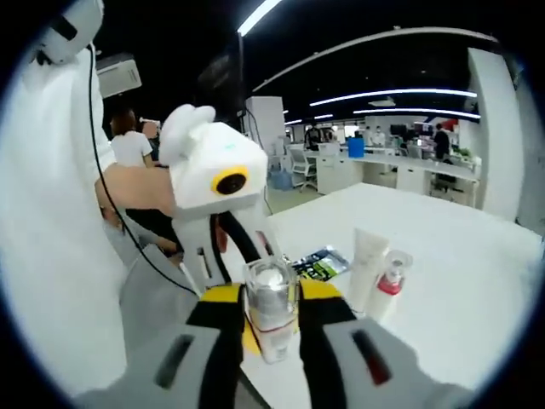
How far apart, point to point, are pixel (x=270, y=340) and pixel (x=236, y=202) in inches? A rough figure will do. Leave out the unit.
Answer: 4
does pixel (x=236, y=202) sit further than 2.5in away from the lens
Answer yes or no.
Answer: yes
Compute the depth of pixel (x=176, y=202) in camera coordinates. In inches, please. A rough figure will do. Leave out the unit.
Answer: 5
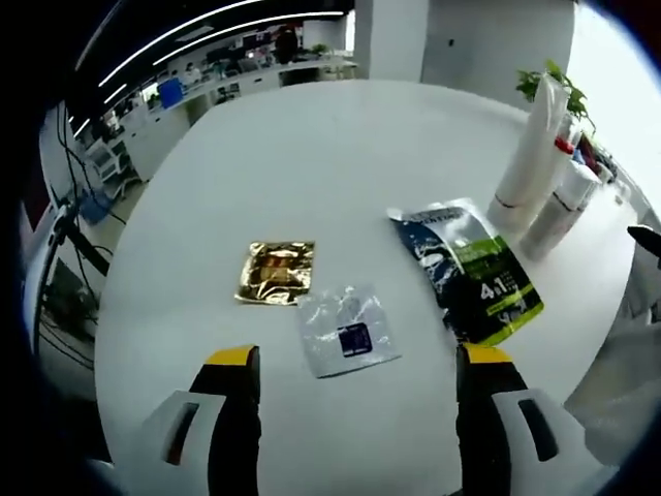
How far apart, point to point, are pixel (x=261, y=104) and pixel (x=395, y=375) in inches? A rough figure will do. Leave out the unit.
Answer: 29
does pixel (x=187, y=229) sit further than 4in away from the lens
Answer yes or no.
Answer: yes
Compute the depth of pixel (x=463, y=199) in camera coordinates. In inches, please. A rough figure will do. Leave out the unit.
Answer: 10
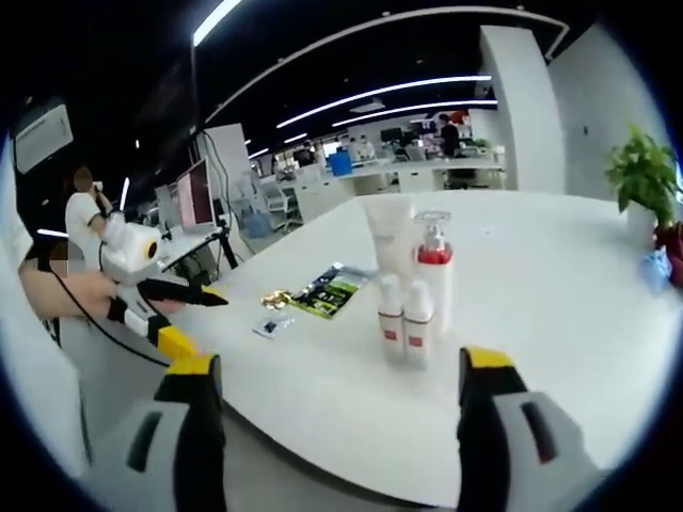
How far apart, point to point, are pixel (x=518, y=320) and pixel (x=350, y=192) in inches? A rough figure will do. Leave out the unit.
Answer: 113
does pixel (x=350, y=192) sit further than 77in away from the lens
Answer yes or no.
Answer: yes
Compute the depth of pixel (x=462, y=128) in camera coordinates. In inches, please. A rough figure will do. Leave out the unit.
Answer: 159
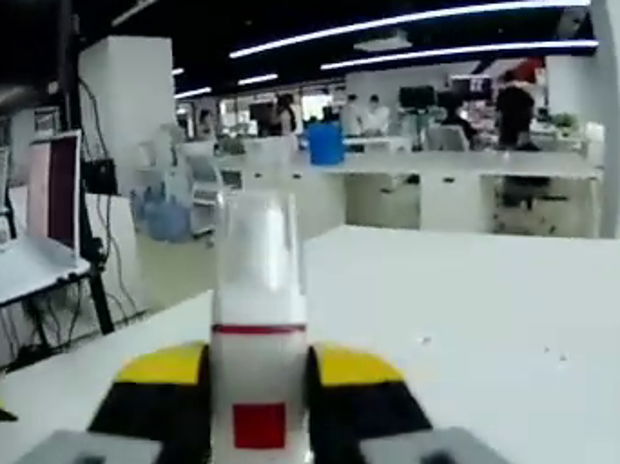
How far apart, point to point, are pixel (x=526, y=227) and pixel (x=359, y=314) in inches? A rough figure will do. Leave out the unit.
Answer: 120
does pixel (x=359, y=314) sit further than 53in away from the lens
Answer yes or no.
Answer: no
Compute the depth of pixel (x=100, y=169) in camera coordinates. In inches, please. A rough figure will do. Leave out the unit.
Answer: 160
